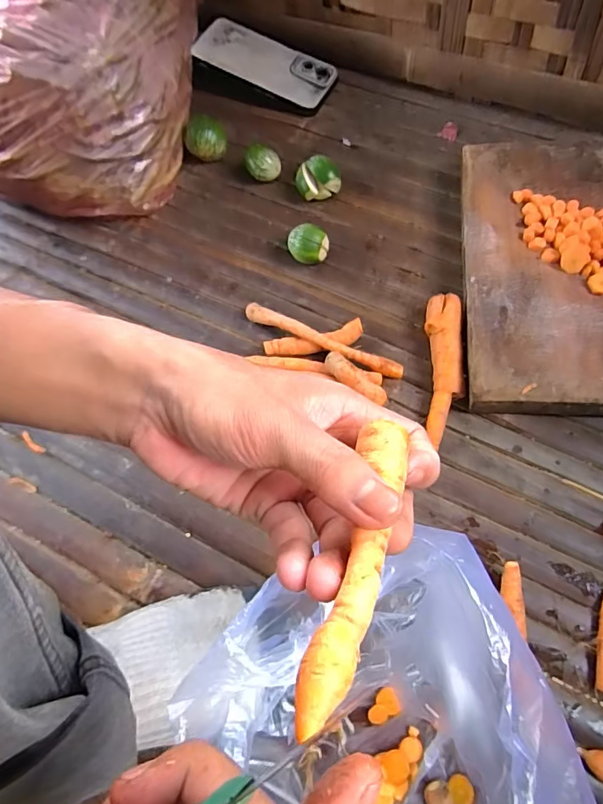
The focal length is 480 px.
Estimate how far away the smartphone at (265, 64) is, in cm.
57.5
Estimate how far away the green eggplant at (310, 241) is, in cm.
47.8
